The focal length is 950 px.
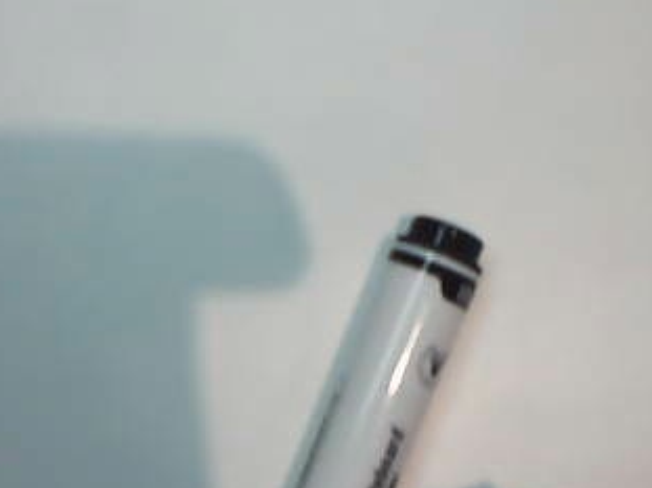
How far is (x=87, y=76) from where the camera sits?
167 mm

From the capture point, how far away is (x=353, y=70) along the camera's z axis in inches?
6.56

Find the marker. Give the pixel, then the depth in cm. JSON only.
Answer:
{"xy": [351, 482], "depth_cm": 14.6}

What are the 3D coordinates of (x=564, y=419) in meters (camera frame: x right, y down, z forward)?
(0.041, 0.030, 0.159)

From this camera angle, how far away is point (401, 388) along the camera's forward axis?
14.8cm

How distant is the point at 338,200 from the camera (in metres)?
0.164

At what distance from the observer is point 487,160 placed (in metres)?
0.164

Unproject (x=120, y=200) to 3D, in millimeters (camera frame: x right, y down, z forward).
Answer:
(-34, -7, 164)

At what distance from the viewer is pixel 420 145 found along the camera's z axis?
16.5 centimetres

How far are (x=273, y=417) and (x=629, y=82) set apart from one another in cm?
8.5

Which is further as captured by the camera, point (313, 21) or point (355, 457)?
point (313, 21)

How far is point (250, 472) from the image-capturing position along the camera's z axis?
0.521 ft

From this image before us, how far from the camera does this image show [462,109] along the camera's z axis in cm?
16.6

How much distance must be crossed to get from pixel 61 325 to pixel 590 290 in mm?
90

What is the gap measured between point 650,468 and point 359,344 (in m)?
0.055

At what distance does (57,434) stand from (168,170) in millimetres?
47

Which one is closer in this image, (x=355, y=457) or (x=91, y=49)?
(x=355, y=457)
